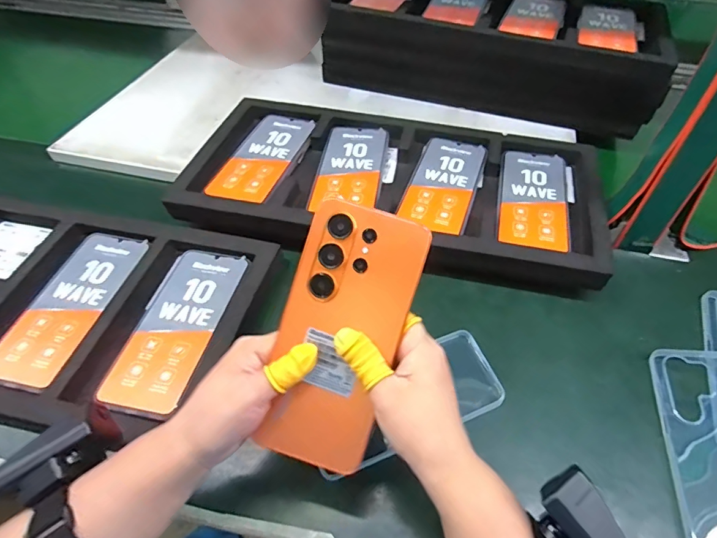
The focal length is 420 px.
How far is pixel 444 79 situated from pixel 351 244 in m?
0.468

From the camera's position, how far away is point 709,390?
0.352 metres

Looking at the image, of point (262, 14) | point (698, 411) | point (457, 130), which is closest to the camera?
point (698, 411)

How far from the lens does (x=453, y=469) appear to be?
0.790 feet

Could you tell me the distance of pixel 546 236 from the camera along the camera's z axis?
0.438 m

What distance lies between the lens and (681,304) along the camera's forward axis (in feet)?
1.389

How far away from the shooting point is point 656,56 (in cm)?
47.8

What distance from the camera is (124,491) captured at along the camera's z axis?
27.2 centimetres

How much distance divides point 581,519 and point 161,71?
837 millimetres

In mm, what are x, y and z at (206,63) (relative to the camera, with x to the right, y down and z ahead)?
(-255, -352, 759)

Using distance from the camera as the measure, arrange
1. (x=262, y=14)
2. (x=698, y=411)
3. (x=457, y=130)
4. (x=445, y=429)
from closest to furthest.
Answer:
1. (x=445, y=429)
2. (x=698, y=411)
3. (x=457, y=130)
4. (x=262, y=14)

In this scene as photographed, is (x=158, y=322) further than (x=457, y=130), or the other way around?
(x=457, y=130)

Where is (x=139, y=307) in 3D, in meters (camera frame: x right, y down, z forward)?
(-0.218, 0.038, 0.455)

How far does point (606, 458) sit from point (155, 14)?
1.162 meters

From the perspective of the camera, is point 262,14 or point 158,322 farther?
point 262,14

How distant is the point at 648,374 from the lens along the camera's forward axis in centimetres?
37.5

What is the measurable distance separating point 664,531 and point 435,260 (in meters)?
0.301

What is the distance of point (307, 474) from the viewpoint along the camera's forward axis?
385 millimetres

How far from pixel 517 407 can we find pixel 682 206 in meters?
0.275

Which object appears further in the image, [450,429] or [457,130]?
[457,130]

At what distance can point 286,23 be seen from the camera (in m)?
0.871

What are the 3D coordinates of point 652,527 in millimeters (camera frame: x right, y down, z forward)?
(230, 202, 308)

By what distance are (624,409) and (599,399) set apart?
2.3cm
